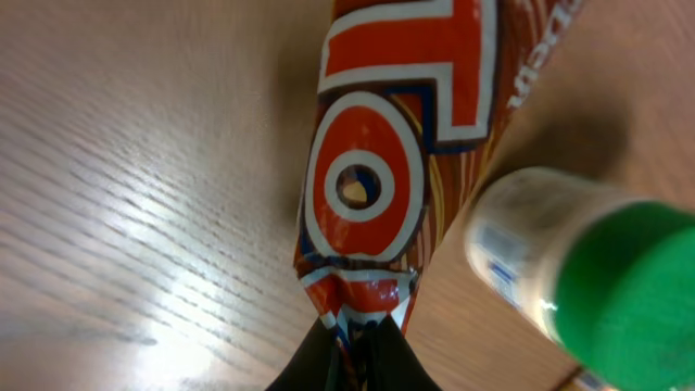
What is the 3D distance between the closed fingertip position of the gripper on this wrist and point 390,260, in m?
0.03

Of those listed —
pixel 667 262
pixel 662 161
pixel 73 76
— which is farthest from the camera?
pixel 662 161

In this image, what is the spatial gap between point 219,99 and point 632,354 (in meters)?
0.17

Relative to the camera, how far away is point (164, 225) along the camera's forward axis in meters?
0.15

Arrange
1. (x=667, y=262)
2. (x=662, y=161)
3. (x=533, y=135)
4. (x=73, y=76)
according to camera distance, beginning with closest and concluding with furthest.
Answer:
(x=667, y=262)
(x=73, y=76)
(x=533, y=135)
(x=662, y=161)

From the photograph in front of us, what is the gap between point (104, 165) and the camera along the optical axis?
13.6 centimetres

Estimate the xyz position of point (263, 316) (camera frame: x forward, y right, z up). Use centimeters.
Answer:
(17.1, -4.2, -5.9)

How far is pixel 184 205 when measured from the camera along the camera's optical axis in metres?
0.15

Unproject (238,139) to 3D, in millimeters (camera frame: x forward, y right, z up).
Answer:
(145, -46, 23)

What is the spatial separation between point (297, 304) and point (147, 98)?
0.365ft

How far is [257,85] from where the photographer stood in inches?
5.54

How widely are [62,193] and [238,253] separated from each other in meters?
0.07

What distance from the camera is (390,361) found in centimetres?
6.3

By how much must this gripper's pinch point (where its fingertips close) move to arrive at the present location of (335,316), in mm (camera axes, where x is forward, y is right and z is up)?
(-21, -2, 8)

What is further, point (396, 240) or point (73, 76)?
point (73, 76)

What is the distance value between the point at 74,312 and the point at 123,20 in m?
0.12

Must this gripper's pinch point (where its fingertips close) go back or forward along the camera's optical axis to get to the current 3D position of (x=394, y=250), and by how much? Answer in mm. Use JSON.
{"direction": "back", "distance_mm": 19}

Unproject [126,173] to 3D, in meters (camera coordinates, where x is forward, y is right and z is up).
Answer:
(0.138, -0.088, 0.009)

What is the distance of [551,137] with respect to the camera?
0.590ft

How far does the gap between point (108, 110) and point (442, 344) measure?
199mm

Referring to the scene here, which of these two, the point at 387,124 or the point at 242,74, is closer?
the point at 387,124

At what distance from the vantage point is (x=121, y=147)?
13.5 centimetres

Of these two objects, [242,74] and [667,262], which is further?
[242,74]

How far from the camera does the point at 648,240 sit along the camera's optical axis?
4.14 inches

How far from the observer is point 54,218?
13.7 centimetres

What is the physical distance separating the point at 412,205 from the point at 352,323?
28 mm

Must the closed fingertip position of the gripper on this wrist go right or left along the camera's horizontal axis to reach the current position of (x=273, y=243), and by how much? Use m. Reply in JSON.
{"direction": "left", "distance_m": 0.034}
